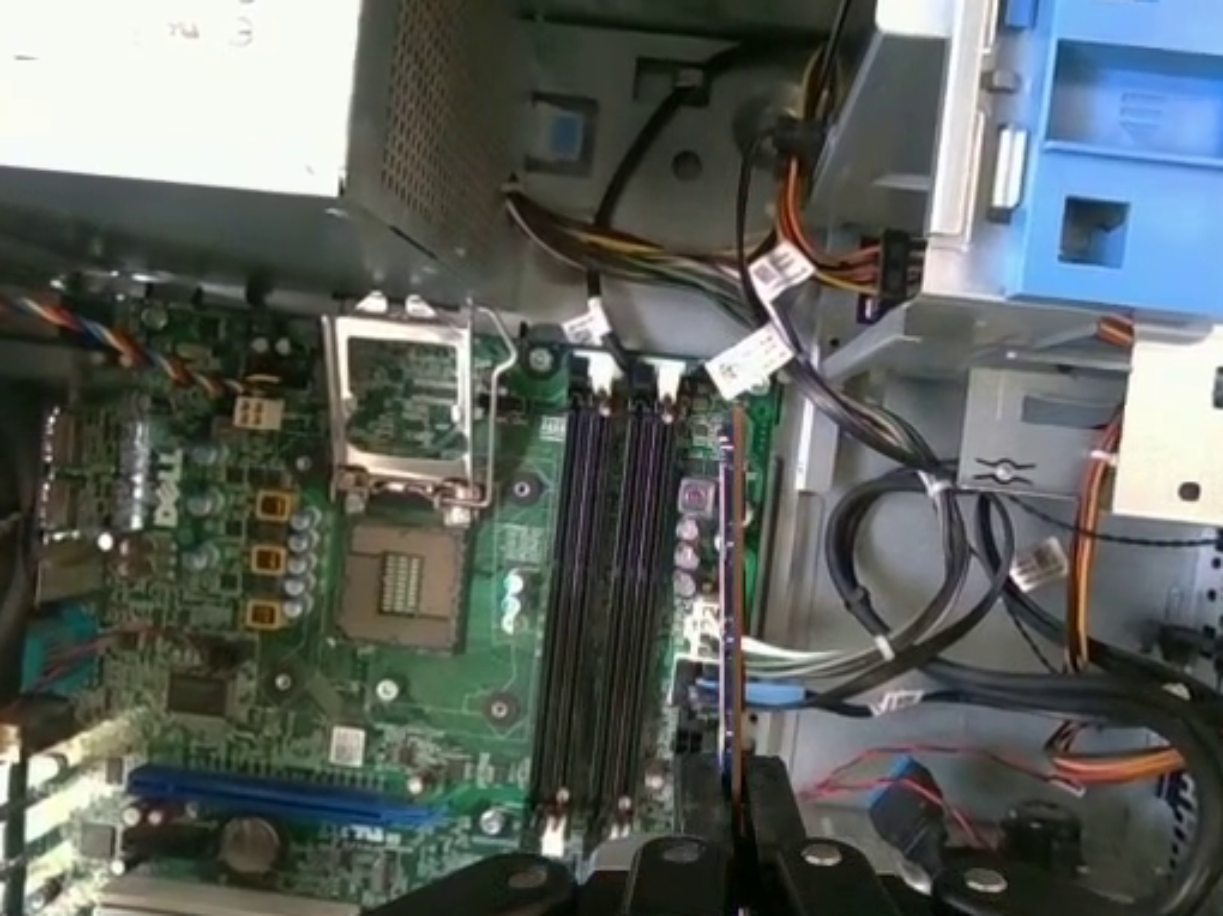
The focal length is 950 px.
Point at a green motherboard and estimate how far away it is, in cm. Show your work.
Pixel: (298, 631)
Edge pixels: (74, 646), (540, 692)
Span in the image = √((540 − 74)² + (692 − 646)²) = 468 px
Physical span ≈ 16.0 cm
Distance = focal length × physical span / span in the image = 950 × 16.0 / 468 = 32.5 cm
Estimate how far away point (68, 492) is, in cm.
31.8
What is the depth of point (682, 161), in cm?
31.8
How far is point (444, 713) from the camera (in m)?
0.320
